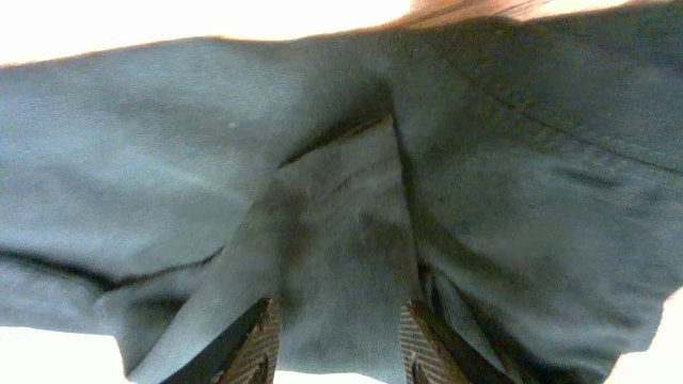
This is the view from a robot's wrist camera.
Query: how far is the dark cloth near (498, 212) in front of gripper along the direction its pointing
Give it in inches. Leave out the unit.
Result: 1.4
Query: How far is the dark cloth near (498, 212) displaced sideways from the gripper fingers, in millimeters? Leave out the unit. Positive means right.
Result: 56
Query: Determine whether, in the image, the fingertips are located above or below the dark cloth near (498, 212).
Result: below
